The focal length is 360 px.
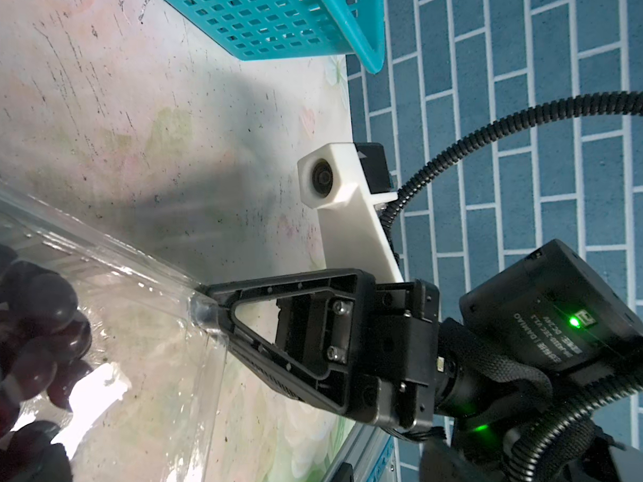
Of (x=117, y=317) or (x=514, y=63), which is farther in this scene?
(x=514, y=63)

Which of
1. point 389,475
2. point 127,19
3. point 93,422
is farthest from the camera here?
point 389,475

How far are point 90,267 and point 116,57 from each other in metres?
0.111

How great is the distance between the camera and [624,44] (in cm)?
49.1

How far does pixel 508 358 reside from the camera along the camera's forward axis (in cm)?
21.0

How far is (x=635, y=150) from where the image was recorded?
1.637 ft

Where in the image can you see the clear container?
[132,262]

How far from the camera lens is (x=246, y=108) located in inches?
11.64

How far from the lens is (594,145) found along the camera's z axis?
0.512 metres

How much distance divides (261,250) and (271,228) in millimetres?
25

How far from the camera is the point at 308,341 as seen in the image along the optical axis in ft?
0.573

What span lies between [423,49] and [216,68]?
1.323ft

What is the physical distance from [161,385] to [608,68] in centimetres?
58.0

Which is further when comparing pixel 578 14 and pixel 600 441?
pixel 578 14

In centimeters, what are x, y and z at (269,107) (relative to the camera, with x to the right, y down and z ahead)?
(-5.1, -11.6, 33.0)

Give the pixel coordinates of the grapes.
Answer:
(33,304)

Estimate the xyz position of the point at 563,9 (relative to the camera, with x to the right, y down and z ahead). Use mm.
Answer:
(280, -262, 507)

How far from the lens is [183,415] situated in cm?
21.5

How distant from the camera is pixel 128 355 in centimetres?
17.8
